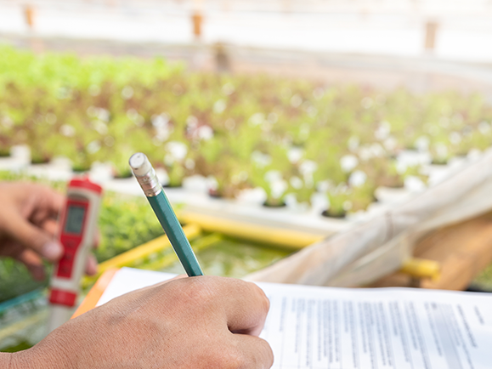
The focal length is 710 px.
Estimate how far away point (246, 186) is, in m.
0.878
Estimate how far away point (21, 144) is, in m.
1.047
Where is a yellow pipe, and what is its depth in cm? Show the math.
Location: (251, 231)
Endpoints: (177, 214), (323, 238)
Size in pixels = sqrt((323 - 177)^2 + (238 - 214)^2) = 148 px
Physical size ≈ 15.9 cm
Depth = focal length * physical size / size in pixels = 710 * 15.9 / 148 = 76.3 cm
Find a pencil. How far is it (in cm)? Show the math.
Location: (164, 212)
Endpoints: (134, 154), (196, 275)
Size in pixels = sqrt((196 - 134)^2 + (275 - 154)^2) = 136 px
Physical size ≈ 6.5 cm
Depth = focal length * physical size / size in pixels = 710 * 6.5 / 136 = 33.9 cm
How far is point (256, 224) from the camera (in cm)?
78.2
